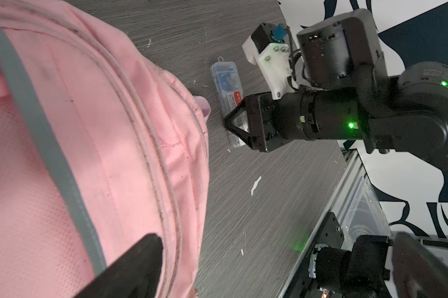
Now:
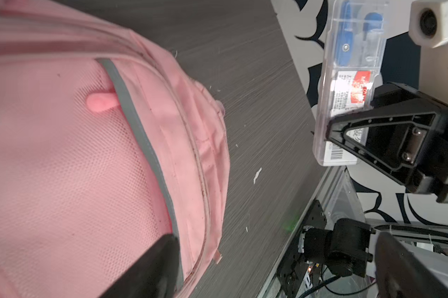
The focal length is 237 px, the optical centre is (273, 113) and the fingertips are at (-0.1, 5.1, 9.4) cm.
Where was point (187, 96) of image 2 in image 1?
[148, 87]
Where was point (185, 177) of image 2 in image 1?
[130, 194]
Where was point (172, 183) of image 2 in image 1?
[101, 205]
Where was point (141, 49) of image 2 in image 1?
[78, 26]
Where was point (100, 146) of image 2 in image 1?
out of view
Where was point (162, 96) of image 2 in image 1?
[95, 83]
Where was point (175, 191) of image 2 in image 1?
[107, 216]
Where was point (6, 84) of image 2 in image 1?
out of view
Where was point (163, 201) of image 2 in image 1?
[79, 235]
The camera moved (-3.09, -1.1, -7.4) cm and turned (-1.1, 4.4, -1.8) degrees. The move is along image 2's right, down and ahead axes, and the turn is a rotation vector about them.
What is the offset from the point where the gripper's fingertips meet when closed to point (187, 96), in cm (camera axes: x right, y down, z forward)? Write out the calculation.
Match in image 1: (148, 87)
Lens distortion: small
With the camera's turn undone = (148, 87) rotated by (1.1, -4.4, 1.8) degrees = (124, 77)
Disparity in x = 124 − 187 = -63 px
Pixels from centre = 124 − 273 = -149 px
Depth = (focal length × move right − pixels from centre × move ahead) / disparity = (237 × (-3.09) − (-149) × (-7.4)) / (-63) = (-732.33 − 1102.6) / (-63) = -1834.93 / (-63) = 29.1 cm
Right of the camera = (x − centre x) × depth / focal length = (187 − 273) × 29.1 / 237 = -10.6 cm
Down from the camera = (y − centre y) × depth / focal length = (96 − 113) × 29.1 / 237 = -2.1 cm
Offset = (right, down, depth) − fingertips = (-10.6, -2.1, 29.1) − (-0.1, 5.1, 9.4) = (-10.5, -7.2, 19.7) cm
Is that point where the fingertips would close? no
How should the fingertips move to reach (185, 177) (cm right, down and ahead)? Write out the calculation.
Match in image 1: (130, 194)
Lens distortion: small
With the camera's turn undone = (130, 194) rotated by (1.1, -4.4, 1.8) degrees = (102, 188)
Disparity in x = 102 − 185 = -83 px
Pixels from centre = 102 − 273 = -171 px
Depth = (focal length × move right − pixels from centre × move ahead) / disparity = (237 × (-3.09) − (-171) × (-7.4)) / (-83) = (-732.33 − 1265.4) / (-83) = -1997.73 / (-83) = 24.1 cm
Right of the camera ≈ -8.9 cm
Down from the camera ≈ 6.1 cm
Offset = (right, down, depth) − fingertips = (-8.9, 6.1, 24.1) − (-0.1, 5.1, 9.4) = (-8.8, 1.0, 14.7) cm
Is that point where the fingertips would close? no
